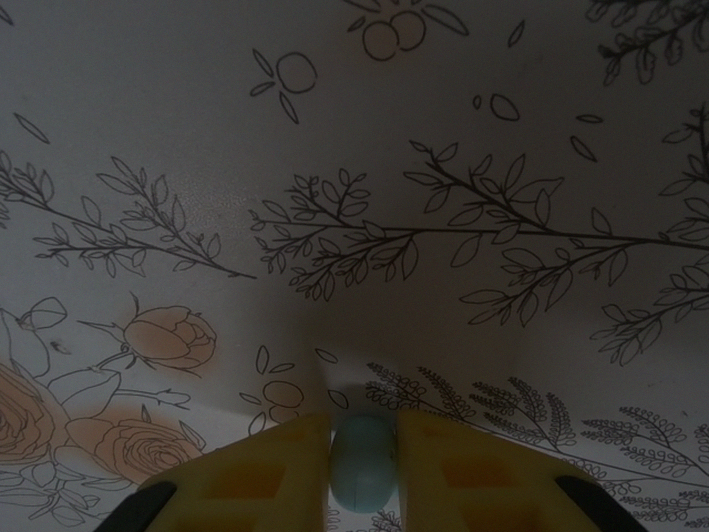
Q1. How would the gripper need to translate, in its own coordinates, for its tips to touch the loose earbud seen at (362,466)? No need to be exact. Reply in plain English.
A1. Should be 0 millimetres left, 1 millimetre down and 8 millimetres back.

